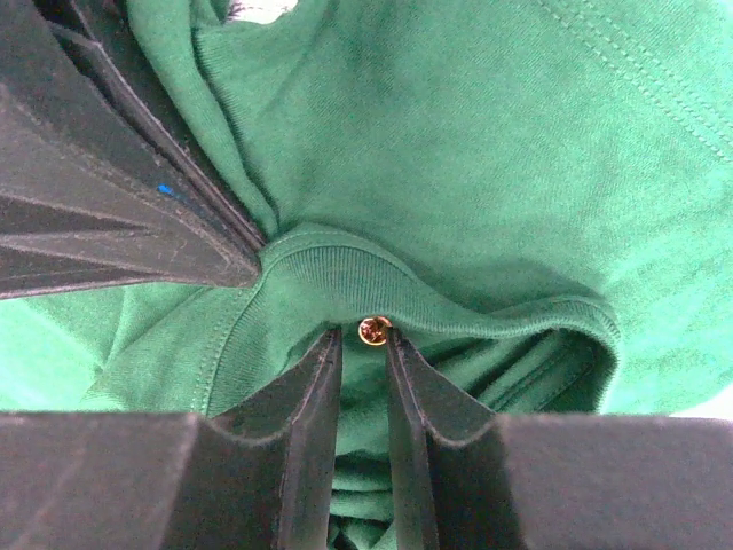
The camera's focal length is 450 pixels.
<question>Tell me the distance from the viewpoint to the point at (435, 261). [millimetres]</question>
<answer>Roughly 149 millimetres</answer>
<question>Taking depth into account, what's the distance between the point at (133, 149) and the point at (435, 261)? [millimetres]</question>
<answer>Roughly 93 millimetres</answer>
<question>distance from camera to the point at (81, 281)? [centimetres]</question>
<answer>Roughly 12.0 centimetres</answer>
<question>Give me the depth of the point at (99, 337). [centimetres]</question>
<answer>Roughly 15.2 centimetres</answer>
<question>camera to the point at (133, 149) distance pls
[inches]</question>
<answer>Roughly 3.7 inches</answer>
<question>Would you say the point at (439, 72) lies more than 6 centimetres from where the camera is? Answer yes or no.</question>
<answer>Yes</answer>
